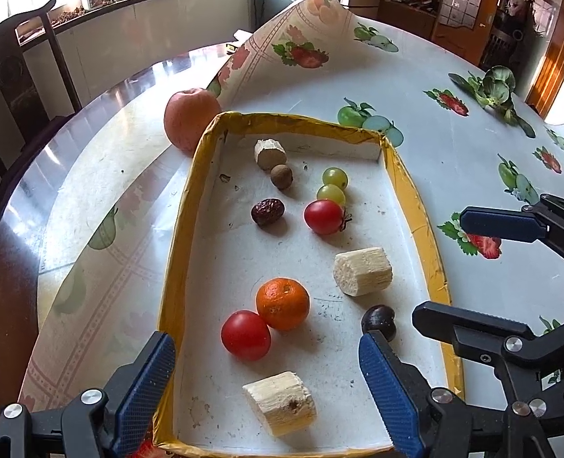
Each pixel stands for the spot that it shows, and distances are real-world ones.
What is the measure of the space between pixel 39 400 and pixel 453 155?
50.3 centimetres

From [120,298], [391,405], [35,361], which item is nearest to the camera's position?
[391,405]

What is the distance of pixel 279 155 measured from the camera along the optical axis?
0.290 m

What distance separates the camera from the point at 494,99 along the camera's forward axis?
425 millimetres

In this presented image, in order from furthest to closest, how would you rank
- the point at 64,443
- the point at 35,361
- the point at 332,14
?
the point at 332,14
the point at 35,361
the point at 64,443

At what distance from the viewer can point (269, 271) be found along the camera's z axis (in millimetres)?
234

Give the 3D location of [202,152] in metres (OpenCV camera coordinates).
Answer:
(-0.067, -0.067, 0.247)

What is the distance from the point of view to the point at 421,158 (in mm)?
355

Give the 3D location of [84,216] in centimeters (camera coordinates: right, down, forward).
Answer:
(-23.2, -1.9, 30.1)

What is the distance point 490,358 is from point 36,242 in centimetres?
42.0

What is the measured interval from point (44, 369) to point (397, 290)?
0.262 metres

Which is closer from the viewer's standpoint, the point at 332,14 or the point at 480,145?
the point at 480,145

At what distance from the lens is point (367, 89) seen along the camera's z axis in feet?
1.349

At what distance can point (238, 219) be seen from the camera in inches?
10.37

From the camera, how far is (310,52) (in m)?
0.442

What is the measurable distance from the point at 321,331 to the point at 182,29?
1.534 metres

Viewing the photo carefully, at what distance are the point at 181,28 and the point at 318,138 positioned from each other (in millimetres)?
1338

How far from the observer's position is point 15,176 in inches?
23.48

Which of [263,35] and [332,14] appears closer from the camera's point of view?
[263,35]

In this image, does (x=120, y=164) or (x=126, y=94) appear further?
(x=126, y=94)

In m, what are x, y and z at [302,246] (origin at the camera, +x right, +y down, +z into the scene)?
(0.017, 0.014, 0.253)

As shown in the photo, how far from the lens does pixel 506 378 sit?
0.242 ft
